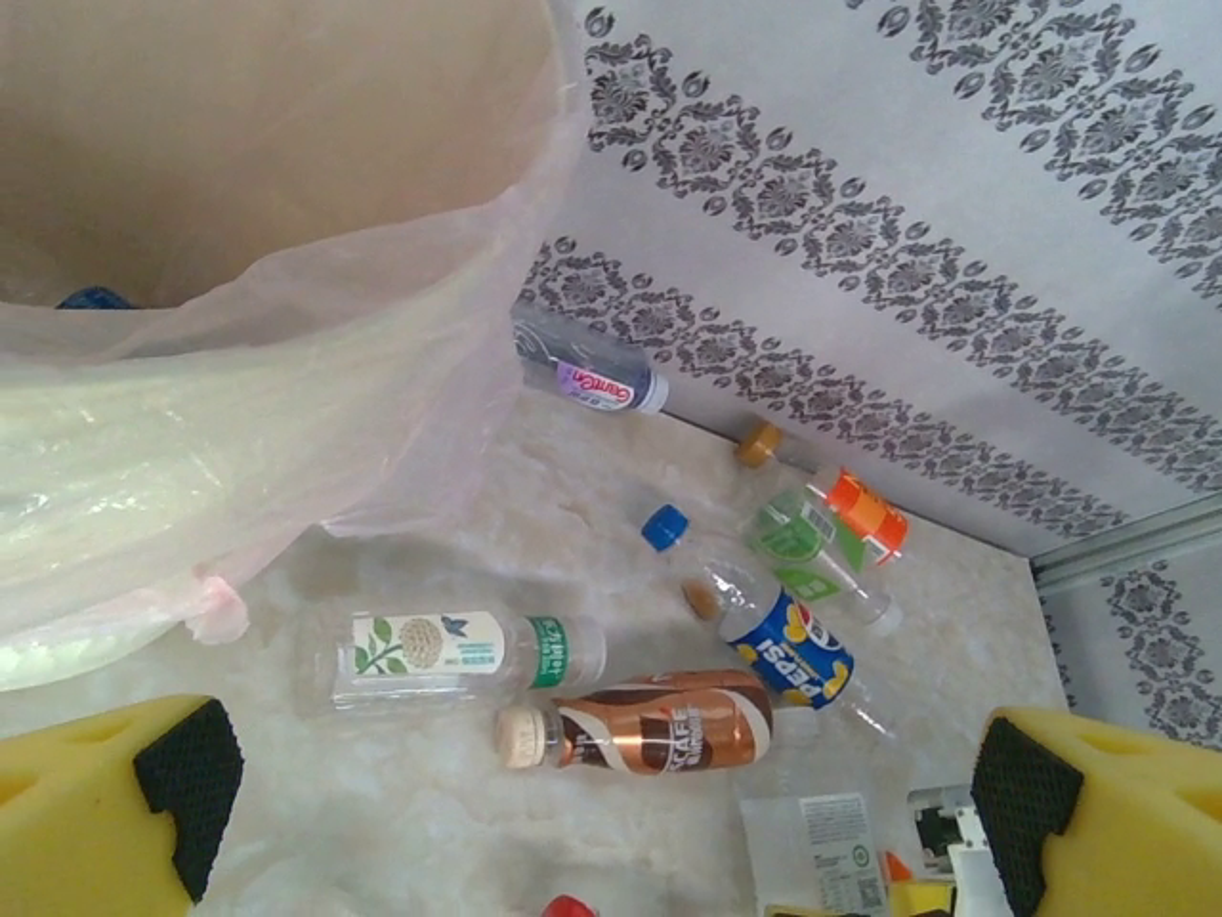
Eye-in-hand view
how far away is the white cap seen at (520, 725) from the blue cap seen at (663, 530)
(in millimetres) about 166 mm
